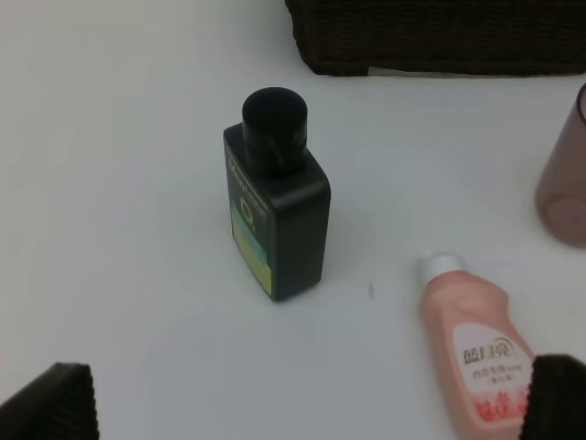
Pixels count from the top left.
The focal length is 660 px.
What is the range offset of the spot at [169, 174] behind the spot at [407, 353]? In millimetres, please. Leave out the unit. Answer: 76
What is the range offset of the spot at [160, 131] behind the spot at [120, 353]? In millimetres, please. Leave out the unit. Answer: 106
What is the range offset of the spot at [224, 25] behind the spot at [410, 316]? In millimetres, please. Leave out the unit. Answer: 160
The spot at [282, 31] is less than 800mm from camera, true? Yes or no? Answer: yes
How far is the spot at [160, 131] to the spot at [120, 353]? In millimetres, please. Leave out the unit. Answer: 183
